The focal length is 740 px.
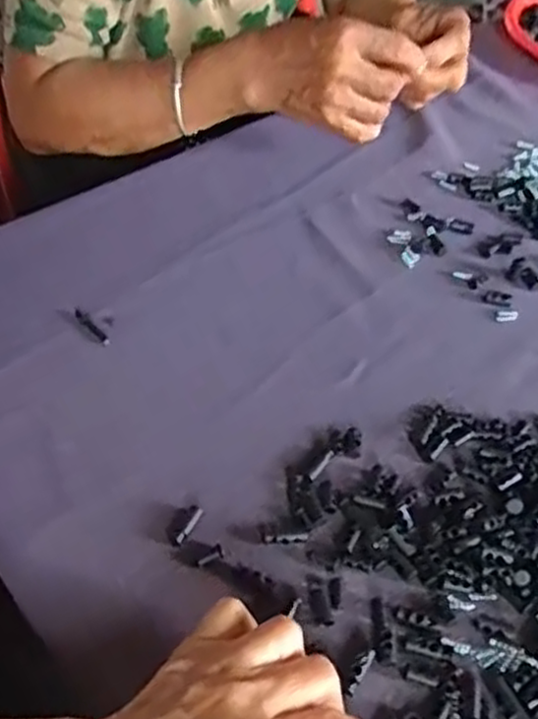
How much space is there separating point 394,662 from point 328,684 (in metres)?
0.062

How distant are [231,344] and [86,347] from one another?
0.098 metres

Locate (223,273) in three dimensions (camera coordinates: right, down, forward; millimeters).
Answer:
(-35, -62, 548)

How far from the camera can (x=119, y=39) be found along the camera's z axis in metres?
0.747

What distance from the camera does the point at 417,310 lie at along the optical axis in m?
0.538

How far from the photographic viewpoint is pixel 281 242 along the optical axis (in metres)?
0.577

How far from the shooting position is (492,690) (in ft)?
1.143

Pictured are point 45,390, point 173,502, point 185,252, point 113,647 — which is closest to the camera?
point 113,647

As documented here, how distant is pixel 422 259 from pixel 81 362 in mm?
270

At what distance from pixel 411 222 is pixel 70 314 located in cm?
28.0

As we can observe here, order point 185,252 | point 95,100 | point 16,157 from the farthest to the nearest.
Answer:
1. point 16,157
2. point 95,100
3. point 185,252

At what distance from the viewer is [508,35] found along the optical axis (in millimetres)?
822

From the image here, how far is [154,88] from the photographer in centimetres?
61.5

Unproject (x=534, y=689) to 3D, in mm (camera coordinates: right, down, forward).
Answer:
(128, 160, 350)

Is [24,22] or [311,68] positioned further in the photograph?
[24,22]

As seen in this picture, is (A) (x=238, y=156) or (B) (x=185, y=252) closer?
(B) (x=185, y=252)

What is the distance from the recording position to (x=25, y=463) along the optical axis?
42.2 cm

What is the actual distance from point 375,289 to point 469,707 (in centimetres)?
30.0

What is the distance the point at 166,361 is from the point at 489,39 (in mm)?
563

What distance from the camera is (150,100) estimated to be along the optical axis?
2.039ft

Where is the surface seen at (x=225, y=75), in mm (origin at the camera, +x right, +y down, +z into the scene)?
(-37, -226, 612)

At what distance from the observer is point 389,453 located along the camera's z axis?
0.446 meters
